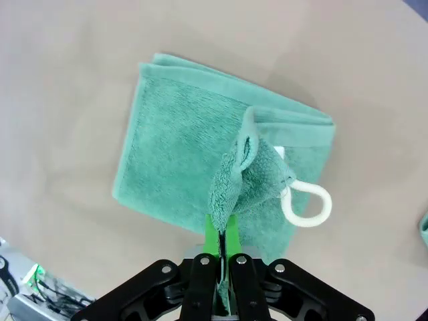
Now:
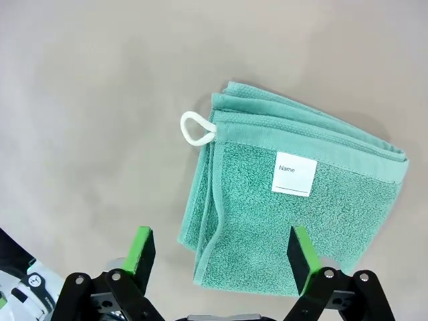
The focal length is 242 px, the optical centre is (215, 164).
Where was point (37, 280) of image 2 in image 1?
[1, 262]
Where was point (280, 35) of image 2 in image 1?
[202, 15]
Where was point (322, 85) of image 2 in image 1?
[237, 54]
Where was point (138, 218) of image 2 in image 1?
[84, 180]
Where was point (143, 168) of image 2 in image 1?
[89, 131]
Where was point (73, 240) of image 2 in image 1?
[31, 209]
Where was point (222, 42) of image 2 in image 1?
[155, 23]
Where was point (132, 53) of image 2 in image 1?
[85, 35]
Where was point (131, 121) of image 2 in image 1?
[81, 91]
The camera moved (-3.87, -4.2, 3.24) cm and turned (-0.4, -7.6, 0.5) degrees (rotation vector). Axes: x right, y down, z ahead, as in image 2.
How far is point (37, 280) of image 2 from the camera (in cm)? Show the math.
In image 1: (1, 262)
Lens distortion: too large to triangulate
Depth ≈ 45.1 cm
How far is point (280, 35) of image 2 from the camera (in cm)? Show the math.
In image 1: (202, 15)
Lens distortion: too large to triangulate
Depth ≈ 16.8 cm
